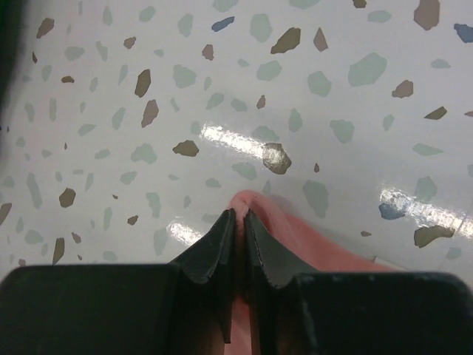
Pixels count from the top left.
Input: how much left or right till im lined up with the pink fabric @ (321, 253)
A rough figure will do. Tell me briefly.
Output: 5 centimetres to the right.
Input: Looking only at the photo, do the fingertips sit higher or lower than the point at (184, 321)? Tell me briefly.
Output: In the photo, the fingertips appear higher than the point at (184, 321).
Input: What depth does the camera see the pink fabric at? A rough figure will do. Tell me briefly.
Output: Around 17 centimetres.
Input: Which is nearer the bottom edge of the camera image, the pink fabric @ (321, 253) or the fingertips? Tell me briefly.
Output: The pink fabric @ (321, 253) is closer to the bottom edge than the fingertips.
